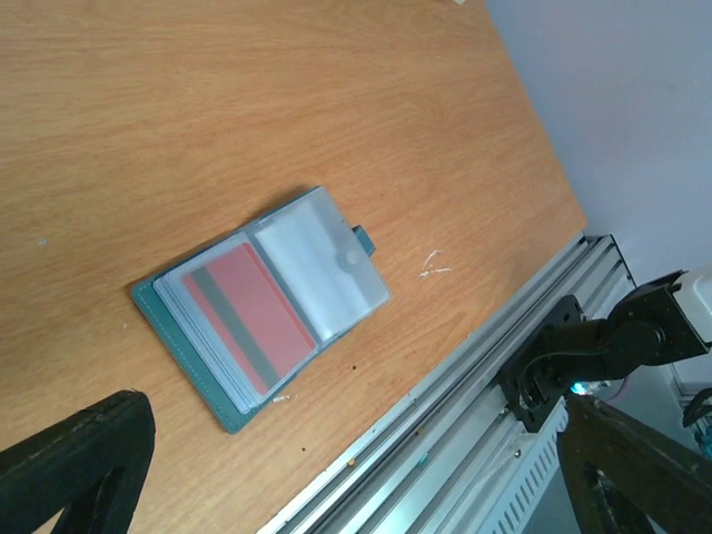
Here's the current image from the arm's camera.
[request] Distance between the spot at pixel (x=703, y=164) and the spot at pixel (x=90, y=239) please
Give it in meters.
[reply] 0.714
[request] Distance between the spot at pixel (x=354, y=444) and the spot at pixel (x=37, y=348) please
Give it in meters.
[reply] 0.203
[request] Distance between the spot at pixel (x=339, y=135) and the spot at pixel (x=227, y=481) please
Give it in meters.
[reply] 0.281
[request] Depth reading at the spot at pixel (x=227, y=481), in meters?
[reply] 0.252
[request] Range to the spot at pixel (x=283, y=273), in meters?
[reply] 0.299
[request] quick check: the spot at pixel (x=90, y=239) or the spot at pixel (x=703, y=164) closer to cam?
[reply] spot at pixel (x=90, y=239)
